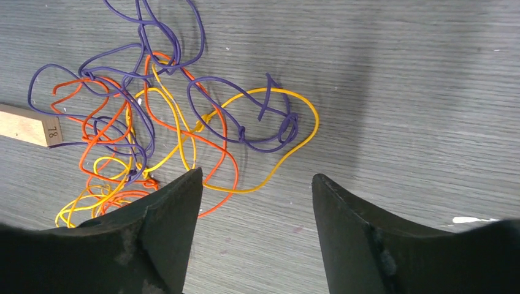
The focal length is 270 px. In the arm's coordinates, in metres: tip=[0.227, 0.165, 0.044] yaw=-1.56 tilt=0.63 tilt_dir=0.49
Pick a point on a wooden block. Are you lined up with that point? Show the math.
Wooden block: pixel (27, 125)
Going straight down, the gripper lands at: (273, 157)
Error right in the image ≈ -0.212 m
Error up in the image ≈ 0.009 m
Image right, in the arm's axes = (cos(yaw), sin(yaw)) = (cos(-1.56), sin(-1.56)) = (0.011, -1.000)
Image up, in the arm's axes = (-sin(yaw), cos(yaw)) = (1.000, 0.011)
Move = error right × image right + error up × image up = -0.212 × (0.011, -1.000) + 0.009 × (1.000, 0.011) = (0.007, 0.212) m
Target = tip + move = (0.227, 0.165) + (0.007, 0.212) = (0.234, 0.377) m
Distance to move = √(0.007² + 0.212²) = 0.212 m
Lined up (within 0.02 m)? 0.212 ≥ 0.02, so no
